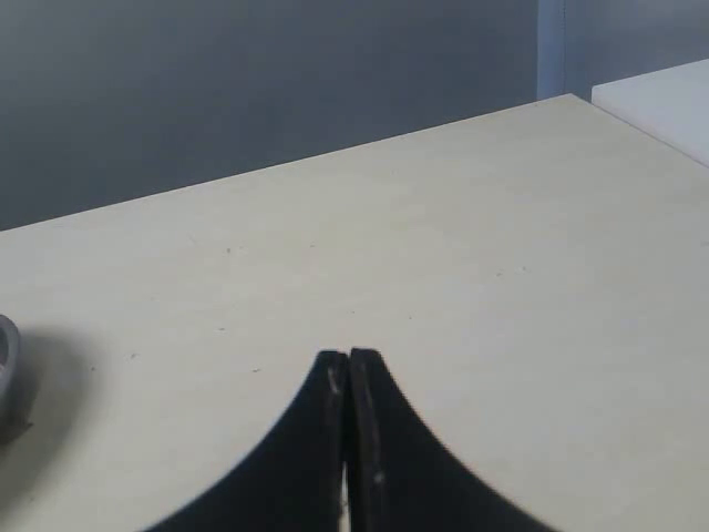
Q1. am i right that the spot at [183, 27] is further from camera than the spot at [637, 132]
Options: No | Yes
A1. Yes

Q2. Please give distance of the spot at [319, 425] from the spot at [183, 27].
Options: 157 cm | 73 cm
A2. 73 cm

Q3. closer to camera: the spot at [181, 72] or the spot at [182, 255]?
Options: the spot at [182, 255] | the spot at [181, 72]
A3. the spot at [182, 255]

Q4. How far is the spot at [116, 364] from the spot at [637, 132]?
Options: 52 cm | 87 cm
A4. 52 cm

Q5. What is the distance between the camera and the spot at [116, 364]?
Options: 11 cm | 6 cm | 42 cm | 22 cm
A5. 42 cm

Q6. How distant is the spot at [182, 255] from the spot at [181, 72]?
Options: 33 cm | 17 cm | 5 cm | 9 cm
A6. 33 cm

